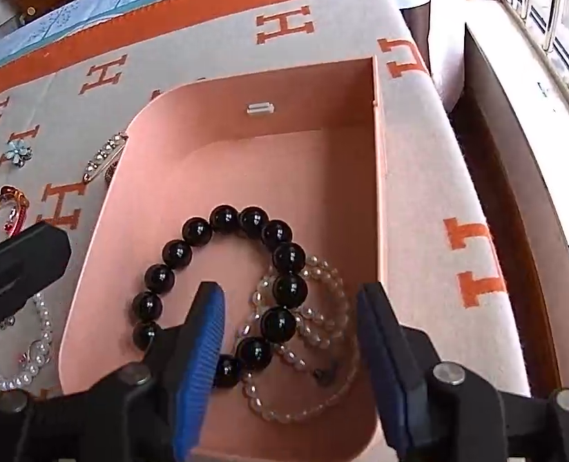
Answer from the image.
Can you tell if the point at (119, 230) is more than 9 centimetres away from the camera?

yes

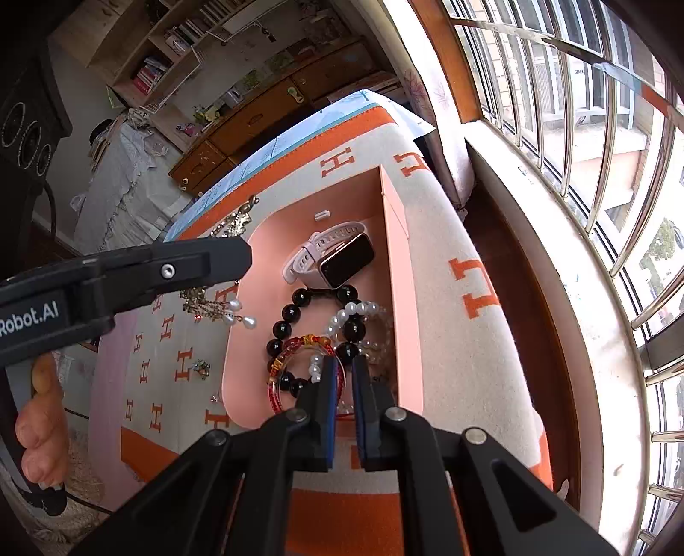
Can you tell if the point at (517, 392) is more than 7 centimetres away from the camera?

yes

